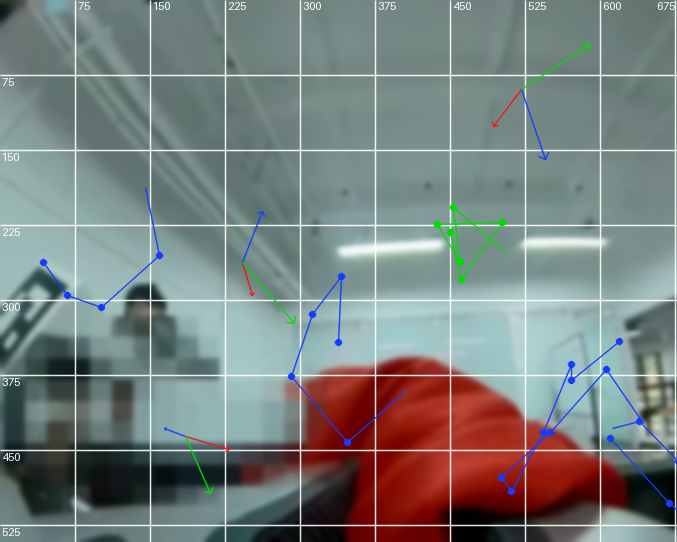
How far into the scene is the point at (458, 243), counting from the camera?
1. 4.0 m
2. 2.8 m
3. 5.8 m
1. 4.0 m

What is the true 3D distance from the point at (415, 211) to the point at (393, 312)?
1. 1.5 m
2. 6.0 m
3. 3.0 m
1. 1.5 m

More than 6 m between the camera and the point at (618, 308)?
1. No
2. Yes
1. No

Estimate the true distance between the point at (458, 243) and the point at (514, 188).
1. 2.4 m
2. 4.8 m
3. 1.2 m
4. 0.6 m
3. 1.2 m

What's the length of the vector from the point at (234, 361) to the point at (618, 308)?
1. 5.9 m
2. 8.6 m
1. 5.9 m

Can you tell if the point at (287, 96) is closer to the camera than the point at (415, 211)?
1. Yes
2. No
1. Yes

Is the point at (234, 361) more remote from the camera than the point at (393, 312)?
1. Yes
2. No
2. No

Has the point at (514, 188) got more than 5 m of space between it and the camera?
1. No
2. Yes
1. No

